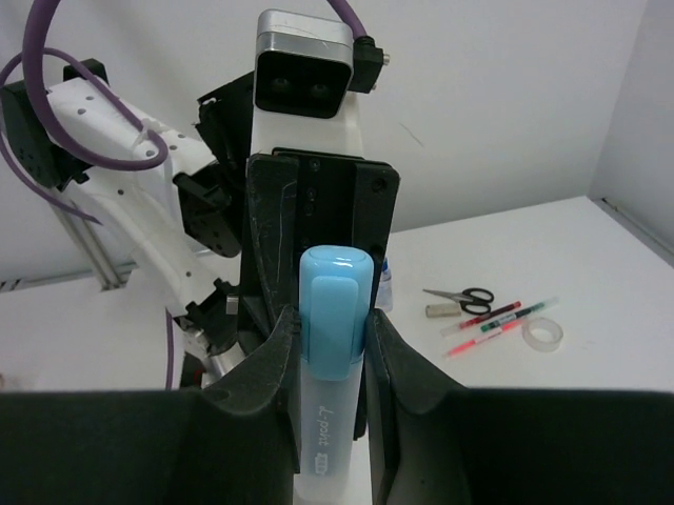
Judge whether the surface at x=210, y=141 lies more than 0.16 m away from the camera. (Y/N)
Y
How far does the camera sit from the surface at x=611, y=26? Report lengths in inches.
29.4 in
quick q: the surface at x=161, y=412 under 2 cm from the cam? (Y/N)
N
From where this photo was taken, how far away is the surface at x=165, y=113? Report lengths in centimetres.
72.8 cm
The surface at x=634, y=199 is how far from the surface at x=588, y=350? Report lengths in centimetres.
43.8 cm
